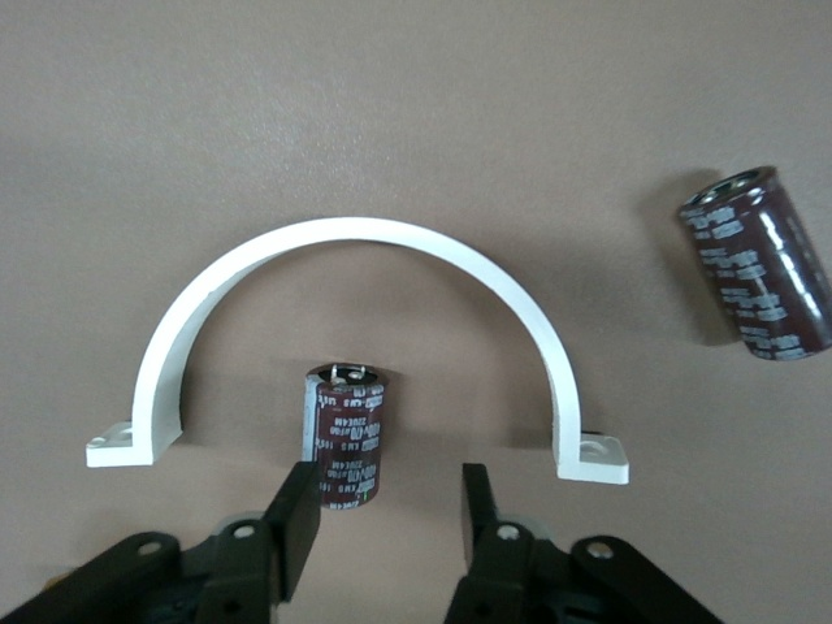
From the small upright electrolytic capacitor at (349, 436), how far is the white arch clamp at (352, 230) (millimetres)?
~70 mm
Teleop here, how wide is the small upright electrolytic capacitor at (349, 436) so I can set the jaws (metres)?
~0.028 m
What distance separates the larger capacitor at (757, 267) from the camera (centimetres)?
~16.3 cm
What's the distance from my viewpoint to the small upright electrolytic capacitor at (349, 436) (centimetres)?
~17.5 cm
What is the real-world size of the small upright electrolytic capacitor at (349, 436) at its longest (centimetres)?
~5.2 cm
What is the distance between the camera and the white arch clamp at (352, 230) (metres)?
~0.165 m
